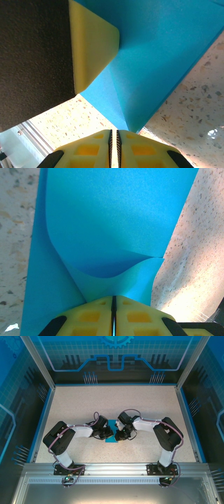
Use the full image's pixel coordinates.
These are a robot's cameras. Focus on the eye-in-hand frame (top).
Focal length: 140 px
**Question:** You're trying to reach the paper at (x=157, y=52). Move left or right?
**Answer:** right

